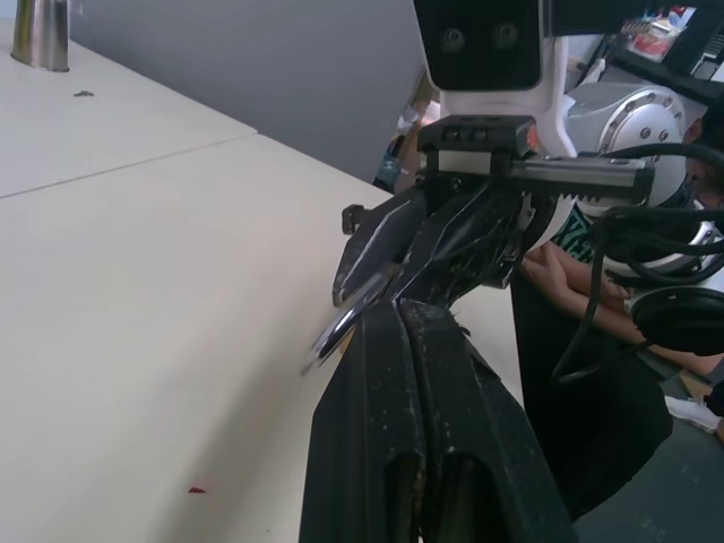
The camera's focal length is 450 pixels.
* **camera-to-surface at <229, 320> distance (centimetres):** 26.6
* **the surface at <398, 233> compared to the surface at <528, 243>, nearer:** surface at <398, 233>
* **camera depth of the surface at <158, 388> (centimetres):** 21.0
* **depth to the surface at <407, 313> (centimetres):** 8.7
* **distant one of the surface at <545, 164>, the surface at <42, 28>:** surface at <42, 28>
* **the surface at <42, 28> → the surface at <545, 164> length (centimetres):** 56.0
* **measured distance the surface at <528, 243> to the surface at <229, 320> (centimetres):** 17.9
